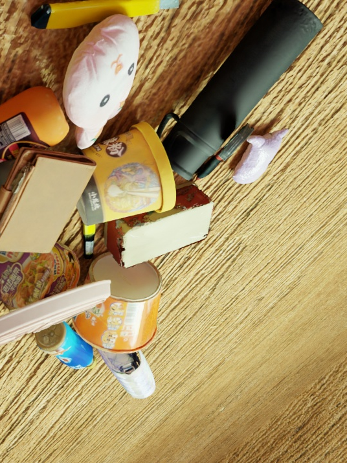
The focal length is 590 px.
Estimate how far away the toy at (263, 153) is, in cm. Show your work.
Edge pixels: (233, 180), (288, 130)
Real size ≈ 12.0 cm
Apparent size = √((288 - 233)² + (180 - 130)²) = 74 px
Depth = focal length × real size / apparent size = 590 × 12.0 / 74 = 95.7 cm
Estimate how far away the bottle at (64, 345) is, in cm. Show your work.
Edge pixels: (46, 328), (87, 367)
Real size ≈ 10.8 cm
Apparent size = √((87 - 46)² + (367 - 328)²) = 57 px
Depth = focal length × real size / apparent size = 590 × 10.8 / 57 = 111.8 cm
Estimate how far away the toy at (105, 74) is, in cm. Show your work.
Edge pixels: (131, 19), (77, 147)
Real size ≈ 15.2 cm
Apparent size = √((131 - 77)² + (147 - 19)²) = 139 px
Depth = focal length × real size / apparent size = 590 × 15.2 / 139 = 64.5 cm
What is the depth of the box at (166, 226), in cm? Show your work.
Edge pixels: (110, 252), (212, 202)
Real size ≈ 17.7 cm
Apparent size = √((212 - 110)² + (252 - 202)²) = 114 px
Depth = focal length × real size / apparent size = 590 × 17.7 / 114 = 91.6 cm
